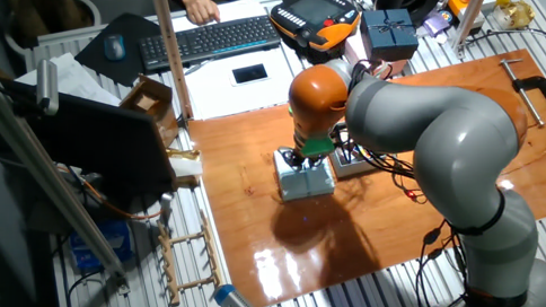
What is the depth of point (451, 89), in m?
0.879
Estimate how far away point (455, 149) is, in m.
0.767
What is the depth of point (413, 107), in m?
0.894
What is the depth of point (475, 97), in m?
0.823
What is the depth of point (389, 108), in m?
0.906
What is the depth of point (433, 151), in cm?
78.2
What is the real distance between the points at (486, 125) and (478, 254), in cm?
24.4
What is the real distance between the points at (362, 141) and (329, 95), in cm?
14.3
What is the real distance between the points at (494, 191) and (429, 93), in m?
0.205
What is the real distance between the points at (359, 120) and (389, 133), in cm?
6.7
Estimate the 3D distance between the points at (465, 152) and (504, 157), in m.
0.078
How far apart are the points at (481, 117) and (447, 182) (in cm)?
11.4
